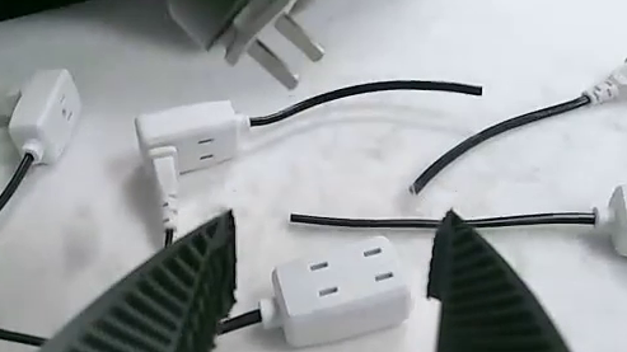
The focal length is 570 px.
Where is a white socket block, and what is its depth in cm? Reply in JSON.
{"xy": [341, 287], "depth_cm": 20.2}
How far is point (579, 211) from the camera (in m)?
0.235
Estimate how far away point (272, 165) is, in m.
0.255
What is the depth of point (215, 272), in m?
0.110
